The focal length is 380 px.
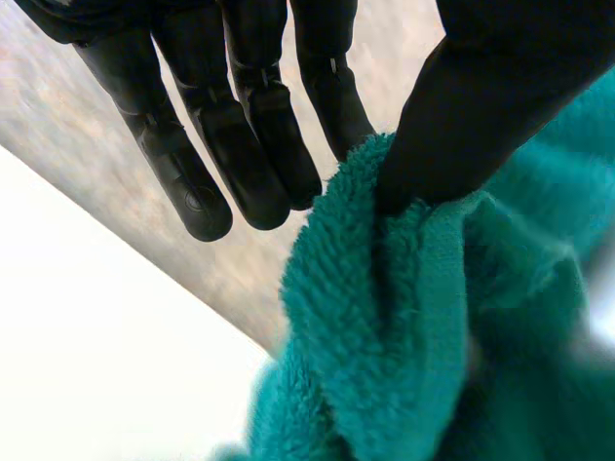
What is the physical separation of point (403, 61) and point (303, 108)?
0.126m

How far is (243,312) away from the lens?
0.444 meters

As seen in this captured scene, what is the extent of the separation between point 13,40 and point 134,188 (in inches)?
7.95

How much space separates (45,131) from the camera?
0.422 meters

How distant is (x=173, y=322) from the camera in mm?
373

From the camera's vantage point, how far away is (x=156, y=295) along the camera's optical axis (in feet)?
1.310

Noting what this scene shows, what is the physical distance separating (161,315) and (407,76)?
14.53 inches

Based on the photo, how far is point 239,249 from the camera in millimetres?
439

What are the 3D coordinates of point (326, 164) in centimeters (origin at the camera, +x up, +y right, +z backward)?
(7.6, 2.1, -43.7)

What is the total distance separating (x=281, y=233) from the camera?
440 mm

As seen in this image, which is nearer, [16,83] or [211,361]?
[211,361]

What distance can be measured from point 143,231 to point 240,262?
4.52 inches

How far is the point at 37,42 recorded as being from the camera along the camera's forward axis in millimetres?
416

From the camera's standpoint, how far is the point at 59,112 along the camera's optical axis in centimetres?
42.2

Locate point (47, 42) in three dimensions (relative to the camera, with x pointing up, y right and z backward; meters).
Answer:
(0.206, -0.284, -0.418)

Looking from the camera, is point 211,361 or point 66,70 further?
point 66,70

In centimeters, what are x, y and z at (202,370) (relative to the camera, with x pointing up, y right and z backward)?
(-12.3, -9.2, -33.3)

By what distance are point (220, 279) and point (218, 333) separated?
6.6 centimetres

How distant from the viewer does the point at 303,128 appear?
434 mm

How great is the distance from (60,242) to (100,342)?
0.426ft
